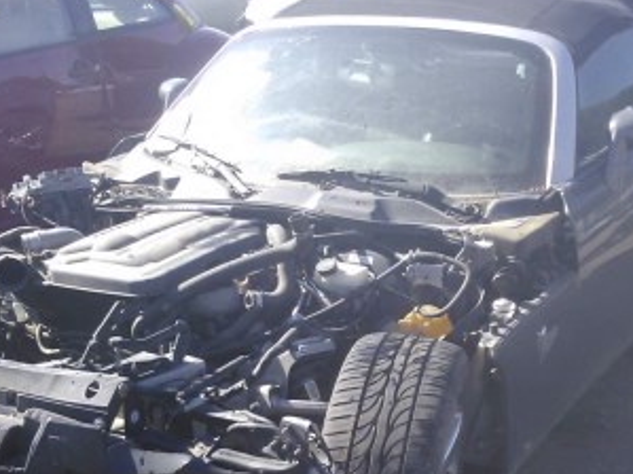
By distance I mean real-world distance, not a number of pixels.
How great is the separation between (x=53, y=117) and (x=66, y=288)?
329 cm

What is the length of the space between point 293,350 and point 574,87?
1751 mm

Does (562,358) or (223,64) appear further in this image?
(223,64)

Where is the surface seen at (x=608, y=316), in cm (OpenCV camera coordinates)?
(107, 29, 452)

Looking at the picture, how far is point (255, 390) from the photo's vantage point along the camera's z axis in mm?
3229

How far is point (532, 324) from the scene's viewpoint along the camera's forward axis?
150 inches

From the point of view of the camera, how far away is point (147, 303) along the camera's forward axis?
138 inches

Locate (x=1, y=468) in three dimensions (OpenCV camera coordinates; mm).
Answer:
(-750, 551, 2923)

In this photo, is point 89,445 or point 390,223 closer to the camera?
point 89,445

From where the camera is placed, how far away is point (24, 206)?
14.7 ft

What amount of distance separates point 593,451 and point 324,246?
143 centimetres

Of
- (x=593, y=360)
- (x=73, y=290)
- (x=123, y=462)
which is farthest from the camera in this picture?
(x=593, y=360)

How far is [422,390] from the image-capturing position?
10.3 ft

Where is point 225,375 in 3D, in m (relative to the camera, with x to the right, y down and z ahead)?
(-0.24, 0.37, 3.25)

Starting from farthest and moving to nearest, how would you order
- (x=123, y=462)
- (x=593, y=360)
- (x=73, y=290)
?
(x=593, y=360) > (x=73, y=290) > (x=123, y=462)

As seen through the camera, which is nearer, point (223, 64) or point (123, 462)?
point (123, 462)

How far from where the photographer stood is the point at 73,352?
11.8 feet

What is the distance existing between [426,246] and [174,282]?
2.81 feet

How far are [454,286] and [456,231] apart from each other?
190 millimetres

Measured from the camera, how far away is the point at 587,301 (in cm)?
428

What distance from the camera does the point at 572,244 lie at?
4.13m

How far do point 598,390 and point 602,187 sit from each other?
1130 millimetres

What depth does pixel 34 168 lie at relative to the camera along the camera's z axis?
22.0 ft
